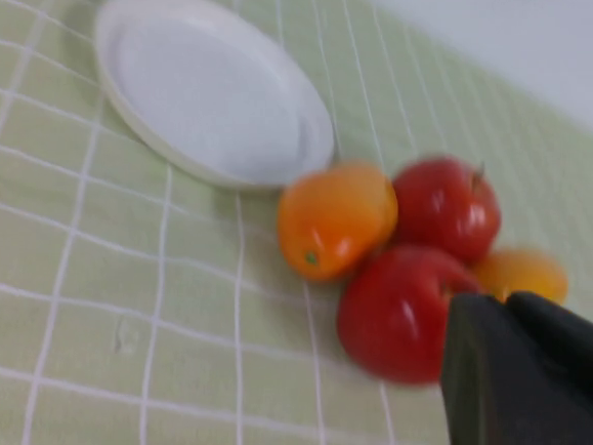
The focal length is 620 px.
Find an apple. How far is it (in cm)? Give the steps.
Location: (393, 307)
Edges: (373, 373), (431, 249)
Apparent size = sqrt((431 - 373)**2 + (373 - 249)**2) = 137 px
Actual size ~ 7.5 cm
Distance = focal length * actual size / apparent size = 620 * 7.5 / 137 = 33.9 cm
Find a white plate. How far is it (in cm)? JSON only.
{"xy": [209, 91], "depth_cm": 42.9}
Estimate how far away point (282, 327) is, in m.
0.337
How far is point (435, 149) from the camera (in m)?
0.590
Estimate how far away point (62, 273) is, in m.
0.284
